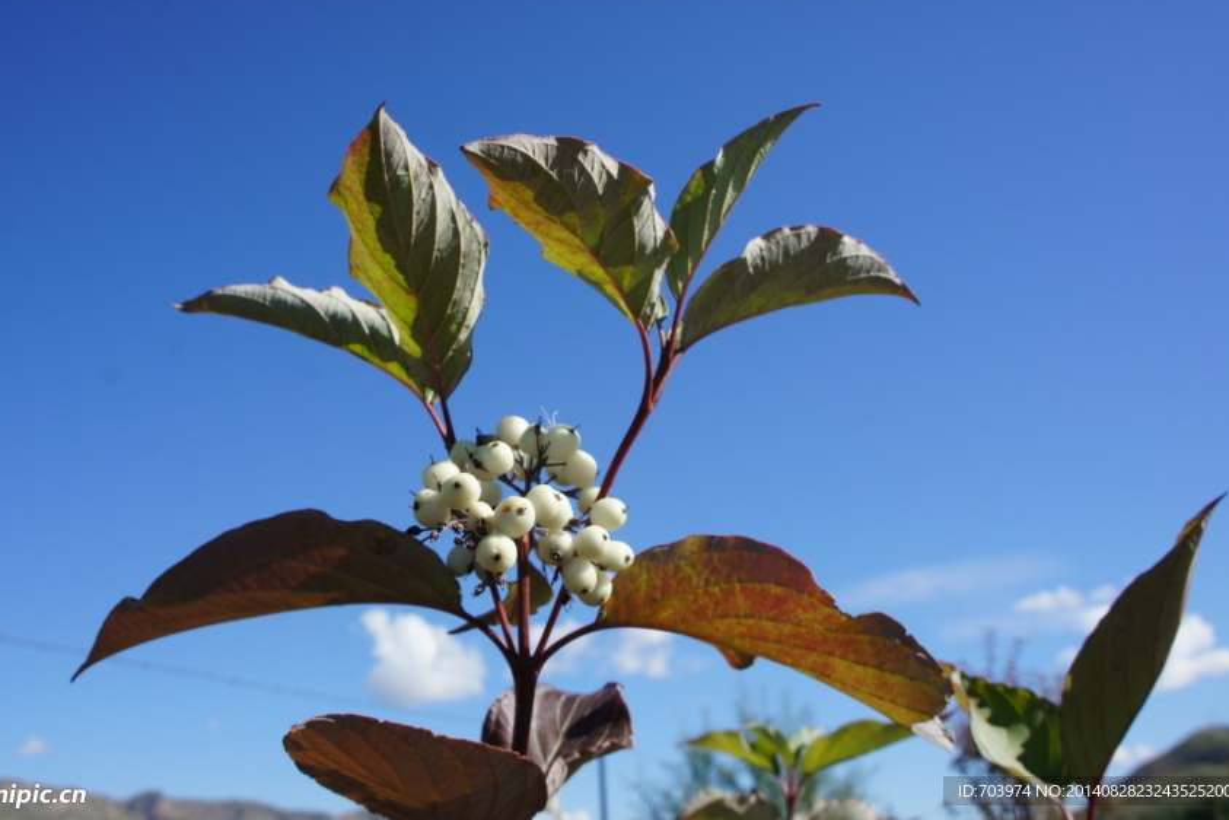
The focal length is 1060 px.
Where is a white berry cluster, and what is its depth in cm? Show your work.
Position in the image: (525, 507)
Endpoints: (426, 467), (633, 552)
Size in pixels = √((633 - 426)² + (552 - 467)²) = 224 px
Actual size ≈ 4.7 cm
Distance from the camera = focal length · actual size / size in pixels = 1060 · 4.7 / 224 = 22.2 cm
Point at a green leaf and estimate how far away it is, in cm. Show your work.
Position in the image: (280, 578)
Endpoints: (110, 612), (436, 555)
Size in pixels = √((436 - 110)² + (612 - 555)²) = 331 px
Actual size ≈ 6.7 cm
Distance from the camera = focal length · actual size / size in pixels = 1060 · 6.7 / 331 = 21.5 cm
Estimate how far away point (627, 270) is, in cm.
24.7
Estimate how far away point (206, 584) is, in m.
0.21
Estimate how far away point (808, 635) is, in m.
0.22
